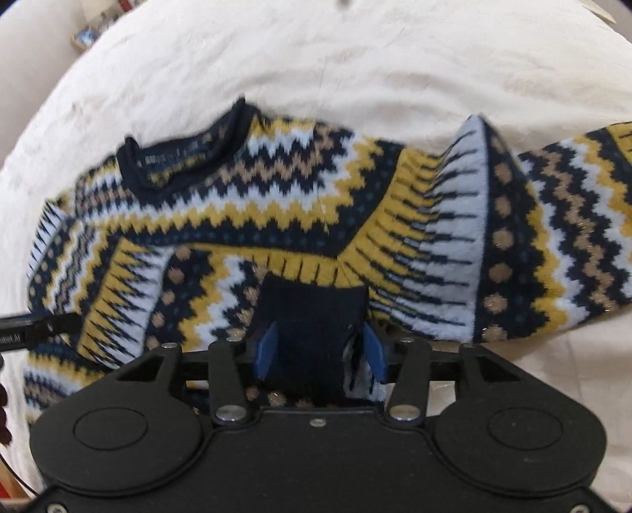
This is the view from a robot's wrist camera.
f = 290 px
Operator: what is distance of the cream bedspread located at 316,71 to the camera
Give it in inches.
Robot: 9.2 inches
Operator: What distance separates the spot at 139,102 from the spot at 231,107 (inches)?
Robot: 7.6 inches
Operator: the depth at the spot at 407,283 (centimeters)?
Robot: 15.4 centimeters
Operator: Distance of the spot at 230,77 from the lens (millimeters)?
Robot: 261 millimeters
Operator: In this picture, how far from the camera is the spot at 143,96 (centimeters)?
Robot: 29.7 centimeters
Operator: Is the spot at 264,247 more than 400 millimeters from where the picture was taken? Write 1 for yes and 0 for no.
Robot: 0
